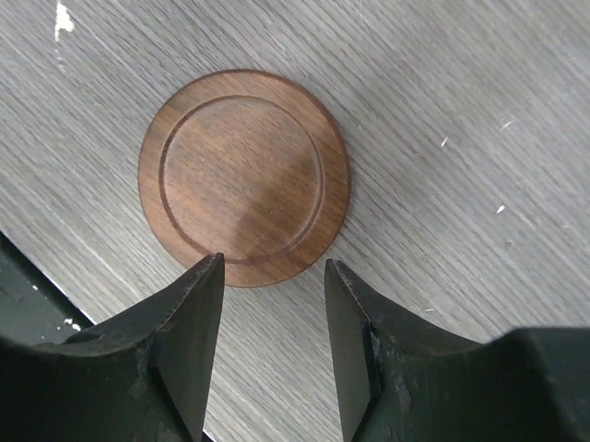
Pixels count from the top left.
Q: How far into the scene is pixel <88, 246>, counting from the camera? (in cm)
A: Roughly 18.4 cm.
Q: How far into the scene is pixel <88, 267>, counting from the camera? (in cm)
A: Roughly 18.7 cm.
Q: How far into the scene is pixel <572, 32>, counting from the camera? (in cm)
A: Roughly 14.4 cm.
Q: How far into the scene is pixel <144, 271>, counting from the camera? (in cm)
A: Roughly 18.3 cm.
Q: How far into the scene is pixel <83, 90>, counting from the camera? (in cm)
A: Roughly 17.0 cm.
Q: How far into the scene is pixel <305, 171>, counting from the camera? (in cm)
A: Roughly 16.2 cm.
